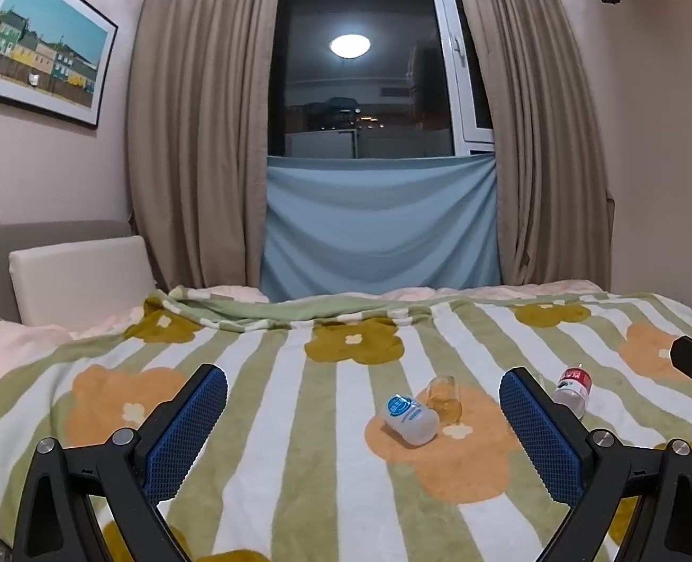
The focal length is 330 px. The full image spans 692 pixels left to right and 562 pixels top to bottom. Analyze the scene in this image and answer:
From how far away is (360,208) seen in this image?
1.263 meters

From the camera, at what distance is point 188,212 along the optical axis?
1.065 m

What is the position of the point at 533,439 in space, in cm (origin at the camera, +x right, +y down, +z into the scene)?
(5.5, 4.8, 7.8)

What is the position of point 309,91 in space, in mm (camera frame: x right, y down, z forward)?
(-185, -894, 1361)

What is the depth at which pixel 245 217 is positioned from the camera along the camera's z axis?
1154 mm

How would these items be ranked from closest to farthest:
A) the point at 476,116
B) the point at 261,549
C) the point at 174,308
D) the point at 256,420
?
the point at 261,549, the point at 256,420, the point at 174,308, the point at 476,116

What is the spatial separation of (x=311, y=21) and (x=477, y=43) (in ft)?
2.719

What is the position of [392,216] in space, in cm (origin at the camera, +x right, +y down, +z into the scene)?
(18.6, -26.0, 128.2)

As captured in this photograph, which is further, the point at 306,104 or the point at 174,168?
the point at 306,104

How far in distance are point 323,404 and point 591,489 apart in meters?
0.537

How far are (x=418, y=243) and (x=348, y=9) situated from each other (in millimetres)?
1288

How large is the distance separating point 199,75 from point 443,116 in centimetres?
109.7

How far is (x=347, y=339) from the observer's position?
31.59 inches

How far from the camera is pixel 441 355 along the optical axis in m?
0.701

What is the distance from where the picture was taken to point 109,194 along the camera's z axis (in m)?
0.918

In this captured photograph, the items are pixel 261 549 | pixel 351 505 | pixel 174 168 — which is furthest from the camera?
pixel 174 168

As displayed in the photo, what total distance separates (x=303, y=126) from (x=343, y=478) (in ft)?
4.663

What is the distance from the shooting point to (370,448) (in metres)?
0.424

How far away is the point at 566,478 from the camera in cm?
5.7

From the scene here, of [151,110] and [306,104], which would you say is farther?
[306,104]

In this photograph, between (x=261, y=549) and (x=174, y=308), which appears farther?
(x=174, y=308)

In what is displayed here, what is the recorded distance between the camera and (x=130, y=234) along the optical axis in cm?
105.7

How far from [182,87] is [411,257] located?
1.157 m
